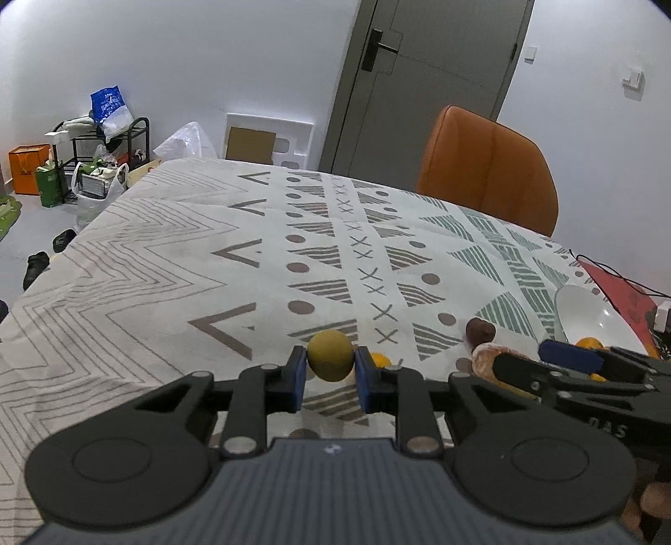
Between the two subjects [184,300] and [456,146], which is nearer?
[184,300]

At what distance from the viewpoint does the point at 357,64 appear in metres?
1.269

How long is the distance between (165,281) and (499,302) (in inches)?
11.97

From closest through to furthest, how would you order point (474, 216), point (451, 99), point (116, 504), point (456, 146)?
point (116, 504) → point (474, 216) → point (456, 146) → point (451, 99)

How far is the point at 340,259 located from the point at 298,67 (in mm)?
1441

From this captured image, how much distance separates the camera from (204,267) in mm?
234

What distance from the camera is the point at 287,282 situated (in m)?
0.240

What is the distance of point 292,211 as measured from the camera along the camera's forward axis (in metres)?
0.334

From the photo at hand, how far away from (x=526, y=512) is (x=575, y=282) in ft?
1.636

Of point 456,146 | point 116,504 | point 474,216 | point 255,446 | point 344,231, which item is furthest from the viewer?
point 456,146

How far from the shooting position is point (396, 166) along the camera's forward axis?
162.5cm

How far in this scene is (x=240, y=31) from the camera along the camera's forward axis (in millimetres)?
1121

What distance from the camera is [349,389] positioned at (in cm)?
18.6

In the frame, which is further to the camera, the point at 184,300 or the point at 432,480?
the point at 184,300

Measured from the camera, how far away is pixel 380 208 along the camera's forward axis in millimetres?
393

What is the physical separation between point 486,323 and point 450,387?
0.168 m

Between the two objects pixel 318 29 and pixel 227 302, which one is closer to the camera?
pixel 227 302

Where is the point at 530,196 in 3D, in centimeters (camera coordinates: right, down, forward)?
(55.3, -23.2, 72.0)

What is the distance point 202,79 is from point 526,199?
5.079 feet

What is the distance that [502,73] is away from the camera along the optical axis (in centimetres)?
124.7

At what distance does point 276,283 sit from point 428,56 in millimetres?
1596

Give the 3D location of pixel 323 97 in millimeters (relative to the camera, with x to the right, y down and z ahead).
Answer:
(-46, -918, 1386)

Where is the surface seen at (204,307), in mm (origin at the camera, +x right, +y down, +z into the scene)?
(-89, 19, 203)
